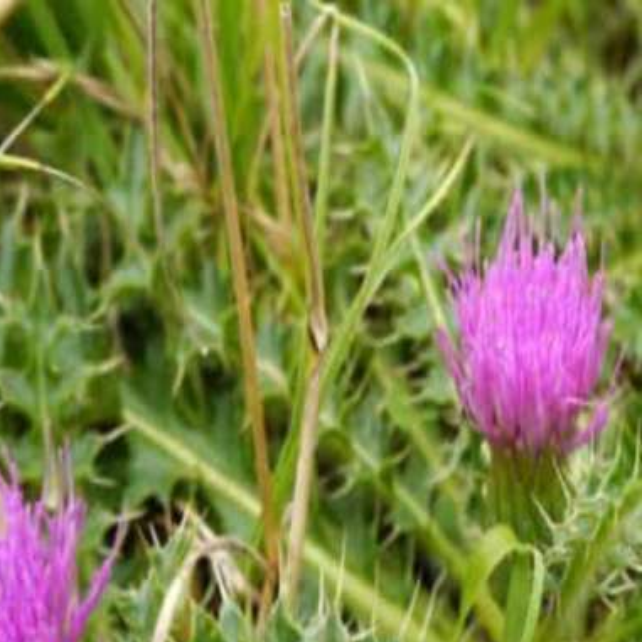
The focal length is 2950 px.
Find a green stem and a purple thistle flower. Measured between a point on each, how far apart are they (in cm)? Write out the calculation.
Green stem: at (315, 558), depth ~ 31.9 cm
Purple thistle flower: at (531, 341), depth ~ 28.5 cm
Gap across the image ~ 2.9 cm
Depth gap = 31.9 - 28.5 = 3.4 cm
Total distance = sqrt(gap across the image**2 + depth gap**2) = sqrt(2.9**2 + 3.4**2) = 4.5 cm
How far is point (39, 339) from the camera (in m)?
0.336
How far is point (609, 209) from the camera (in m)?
0.353
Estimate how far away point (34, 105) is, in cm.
36.8
